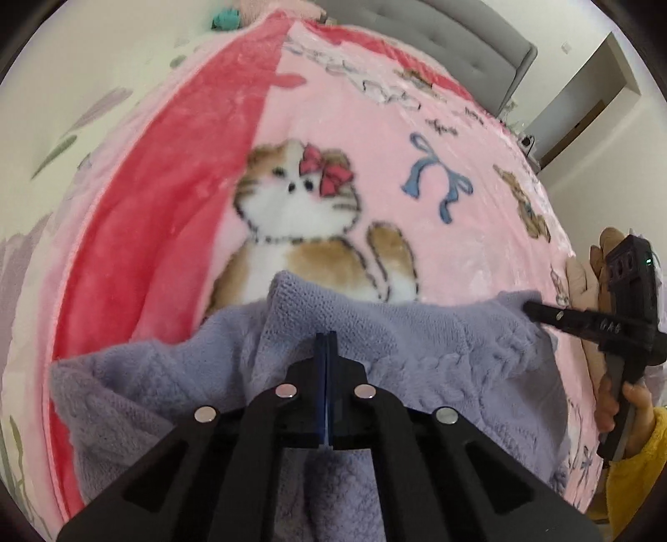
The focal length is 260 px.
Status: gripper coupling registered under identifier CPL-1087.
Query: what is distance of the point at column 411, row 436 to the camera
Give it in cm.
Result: 5.4
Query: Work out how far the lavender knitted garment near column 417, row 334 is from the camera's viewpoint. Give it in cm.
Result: 15.7
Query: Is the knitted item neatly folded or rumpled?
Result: The knitted item is rumpled.
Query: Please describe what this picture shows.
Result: A wide-angle view from above a black gripper shows a rumpled greyish-lavender knitted item lying on a pink blanket with a cartoon cat design, while a person at the right holds a black device.
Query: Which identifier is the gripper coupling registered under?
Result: The gripper coupling is registered under CPL-1087.
